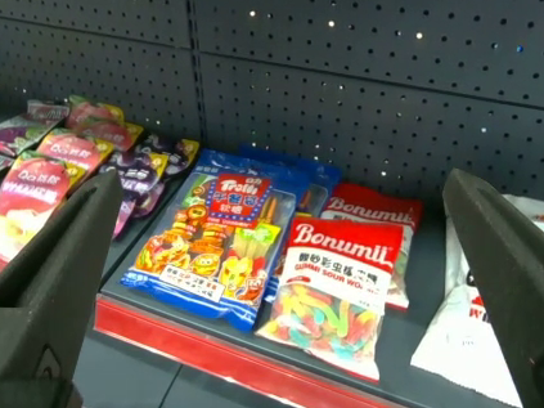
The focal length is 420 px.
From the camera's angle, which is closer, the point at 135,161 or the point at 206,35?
the point at 206,35

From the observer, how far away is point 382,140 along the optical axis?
58.2 cm

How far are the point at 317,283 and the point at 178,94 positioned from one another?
1.214ft

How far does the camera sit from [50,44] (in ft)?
2.174

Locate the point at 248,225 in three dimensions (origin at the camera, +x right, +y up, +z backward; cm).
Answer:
(-2.9, -2.6, -51.2)

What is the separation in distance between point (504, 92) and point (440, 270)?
218 mm

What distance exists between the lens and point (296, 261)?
472 millimetres

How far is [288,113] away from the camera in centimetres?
60.1

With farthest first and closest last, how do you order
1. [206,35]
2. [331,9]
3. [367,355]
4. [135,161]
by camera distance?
[135,161]
[206,35]
[331,9]
[367,355]

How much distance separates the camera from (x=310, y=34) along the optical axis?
0.517 metres

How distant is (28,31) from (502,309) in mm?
779

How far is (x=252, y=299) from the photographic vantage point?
17.54 inches

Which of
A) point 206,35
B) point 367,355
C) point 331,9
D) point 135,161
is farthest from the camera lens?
point 135,161

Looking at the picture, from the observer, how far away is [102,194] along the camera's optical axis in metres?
0.108

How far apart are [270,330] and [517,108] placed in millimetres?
375

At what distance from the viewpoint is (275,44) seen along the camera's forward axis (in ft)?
1.771

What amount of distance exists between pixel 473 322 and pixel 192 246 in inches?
12.01

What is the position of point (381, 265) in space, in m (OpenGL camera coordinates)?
(0.118, -0.067, -0.471)

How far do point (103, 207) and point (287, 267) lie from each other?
1.238 ft

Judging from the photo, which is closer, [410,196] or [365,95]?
[365,95]

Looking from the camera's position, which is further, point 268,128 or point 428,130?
point 268,128

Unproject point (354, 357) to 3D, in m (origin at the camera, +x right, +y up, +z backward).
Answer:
(0.081, -0.153, -0.429)

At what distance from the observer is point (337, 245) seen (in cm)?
48.5
